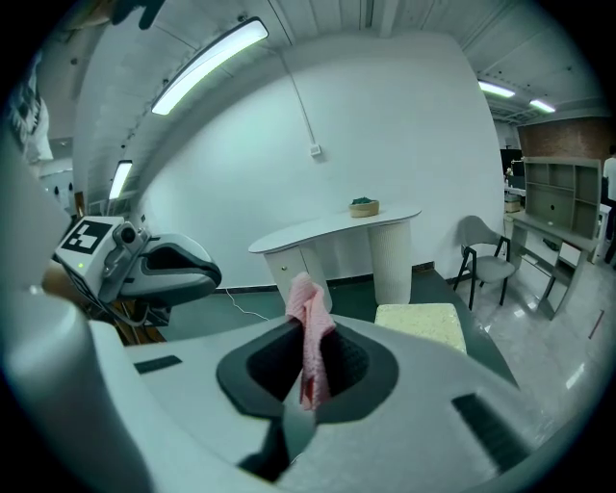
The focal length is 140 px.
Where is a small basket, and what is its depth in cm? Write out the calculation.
Pixel: (360, 209)
Edges: (350, 212), (379, 207)
Apparent span = sqrt((379 - 350)^2 + (212 - 207)^2) = 29 px
Actual span ≈ 18.6 cm
Depth = focal length * actual span / apparent span = 140 * 18.6 / 29 = 89.8 cm
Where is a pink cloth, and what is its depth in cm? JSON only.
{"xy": [304, 303], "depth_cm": 10.4}
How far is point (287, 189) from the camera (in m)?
1.29
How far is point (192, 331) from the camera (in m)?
1.31
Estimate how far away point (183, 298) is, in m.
0.10
